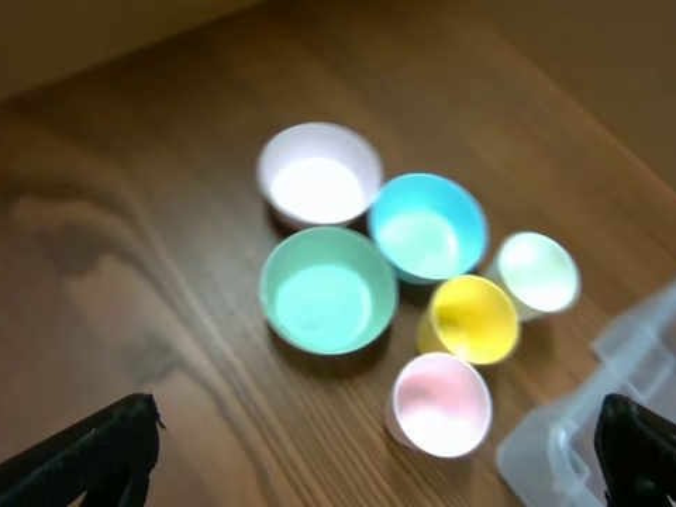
How far off is the point at (130,209) from whoever took this picture?
A. 468 mm
B. 241 mm
C. 907 mm
=> A
How far off is the point at (90,386) from whoever took this picture?
A. 395 mm
B. 3432 mm
C. 812 mm
D. 1670 mm
=> A
How far off is the point at (116,459) from whoever took this picture?
A. 167 mm
B. 84 mm
C. 331 mm
D. 43 mm
=> B
How far off is the point at (159,100) from whoever took this picture?
A. 529 mm
B. 771 mm
=> A
How far off is the point at (202,24) from whoever took this picture?
A. 1036 mm
B. 588 mm
C. 1825 mm
D. 3216 mm
=> B
How far off is the point at (331,131) from whoever took this picture?
A. 958 mm
B. 139 mm
C. 504 mm
D. 265 mm
=> C
Estimate depth: the point at (240,218).
A. 260 mm
B. 876 mm
C. 477 mm
=> C
Distance, the point at (130,209) to the point at (202,24)?
A. 273 mm
B. 143 mm
C. 75 mm
=> A
